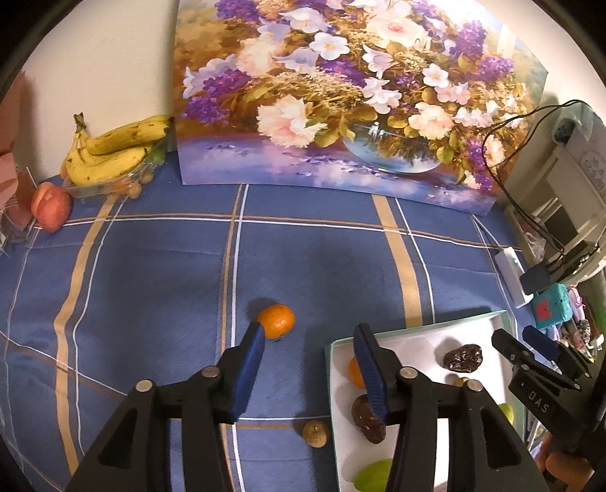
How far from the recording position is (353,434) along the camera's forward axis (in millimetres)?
180

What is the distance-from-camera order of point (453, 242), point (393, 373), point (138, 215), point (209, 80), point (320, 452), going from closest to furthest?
point (393, 373) → point (320, 452) → point (209, 80) → point (138, 215) → point (453, 242)

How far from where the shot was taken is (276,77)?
0.202 meters

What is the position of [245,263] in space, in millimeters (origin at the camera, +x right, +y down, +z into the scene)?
(-66, -3, 248)

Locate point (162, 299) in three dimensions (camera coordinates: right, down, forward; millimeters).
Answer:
(-153, 35, 212)

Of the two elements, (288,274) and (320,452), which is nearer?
(320,452)

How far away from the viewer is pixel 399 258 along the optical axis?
285 mm

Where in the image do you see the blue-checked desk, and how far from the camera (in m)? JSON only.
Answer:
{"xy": [151, 273], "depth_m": 0.222}

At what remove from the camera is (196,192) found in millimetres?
289

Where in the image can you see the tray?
(333, 374)

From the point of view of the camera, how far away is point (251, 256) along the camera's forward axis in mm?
253

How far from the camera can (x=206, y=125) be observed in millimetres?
235

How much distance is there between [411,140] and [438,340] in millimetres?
272

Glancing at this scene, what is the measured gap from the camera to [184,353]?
0.633ft

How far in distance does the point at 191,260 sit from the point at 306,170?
19.2 centimetres

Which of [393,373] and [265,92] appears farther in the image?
[265,92]

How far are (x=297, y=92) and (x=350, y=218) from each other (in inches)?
7.06

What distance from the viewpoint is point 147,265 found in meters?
0.225

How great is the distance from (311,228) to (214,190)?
14.7 cm
